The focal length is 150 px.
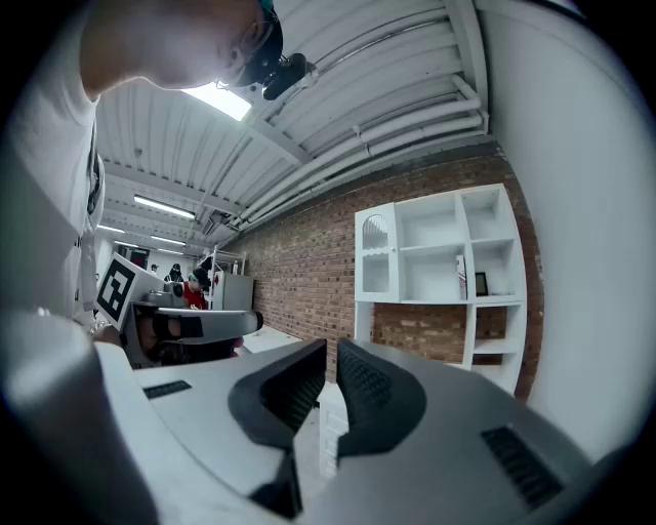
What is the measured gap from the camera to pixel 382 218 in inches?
39.26

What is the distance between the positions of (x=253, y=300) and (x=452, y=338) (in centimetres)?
281.0

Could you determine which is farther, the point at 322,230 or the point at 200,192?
the point at 200,192

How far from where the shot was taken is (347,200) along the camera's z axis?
1619 mm

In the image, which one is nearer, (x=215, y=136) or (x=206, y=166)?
(x=215, y=136)

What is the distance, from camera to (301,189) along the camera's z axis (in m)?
1.76

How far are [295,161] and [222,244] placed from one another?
3.91 meters

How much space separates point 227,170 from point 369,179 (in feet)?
6.71

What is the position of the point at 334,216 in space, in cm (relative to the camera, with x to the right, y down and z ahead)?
(4.4, -52.1, 169.6)

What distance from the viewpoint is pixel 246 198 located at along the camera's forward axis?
2.61m

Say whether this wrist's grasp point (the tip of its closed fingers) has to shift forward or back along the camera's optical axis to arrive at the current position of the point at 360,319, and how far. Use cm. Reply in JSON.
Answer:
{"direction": "forward", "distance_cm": 94.0}

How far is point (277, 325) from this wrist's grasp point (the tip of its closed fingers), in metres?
2.22

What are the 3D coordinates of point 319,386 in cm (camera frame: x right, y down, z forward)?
(-0.8, 8.8, 9.3)

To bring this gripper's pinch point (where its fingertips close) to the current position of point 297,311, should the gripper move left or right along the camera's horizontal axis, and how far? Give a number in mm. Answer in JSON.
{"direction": "left", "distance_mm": 395}

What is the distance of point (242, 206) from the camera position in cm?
289.1

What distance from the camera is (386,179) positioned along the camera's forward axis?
1.37 m

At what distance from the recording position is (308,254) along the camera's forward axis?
1.86 meters

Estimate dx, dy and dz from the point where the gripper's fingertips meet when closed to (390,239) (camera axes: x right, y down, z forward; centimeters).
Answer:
(38.3, -20.4, 83.5)

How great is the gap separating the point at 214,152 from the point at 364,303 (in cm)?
249.3

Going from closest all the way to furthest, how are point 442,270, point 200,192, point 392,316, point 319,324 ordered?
point 442,270 → point 392,316 → point 319,324 → point 200,192

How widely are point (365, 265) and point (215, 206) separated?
9.992 feet

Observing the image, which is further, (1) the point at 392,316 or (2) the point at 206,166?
(2) the point at 206,166

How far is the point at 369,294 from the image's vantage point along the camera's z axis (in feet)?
3.18

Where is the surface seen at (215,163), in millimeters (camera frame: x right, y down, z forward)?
(-1622, -1409, 1667)

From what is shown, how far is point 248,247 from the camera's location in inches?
120.05

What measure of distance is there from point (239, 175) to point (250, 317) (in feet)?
8.77

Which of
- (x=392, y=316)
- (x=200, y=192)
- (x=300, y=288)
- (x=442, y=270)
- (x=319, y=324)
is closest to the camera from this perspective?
(x=442, y=270)
